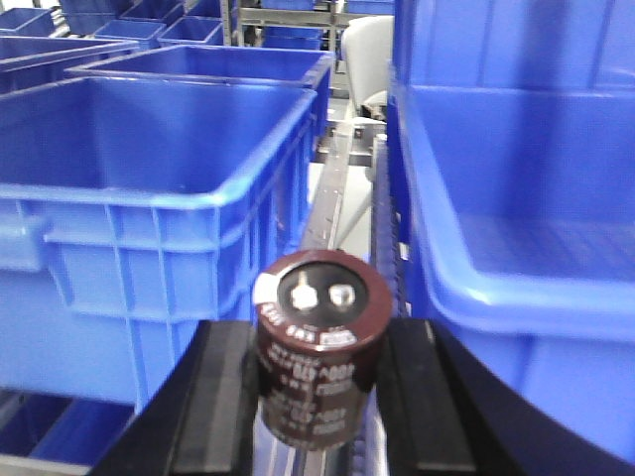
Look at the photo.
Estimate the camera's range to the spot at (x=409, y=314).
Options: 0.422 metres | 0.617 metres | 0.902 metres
0.422 metres
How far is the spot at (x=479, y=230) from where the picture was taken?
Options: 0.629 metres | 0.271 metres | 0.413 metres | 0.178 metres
0.629 metres
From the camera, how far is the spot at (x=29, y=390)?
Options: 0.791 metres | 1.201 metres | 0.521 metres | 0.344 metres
0.344 metres
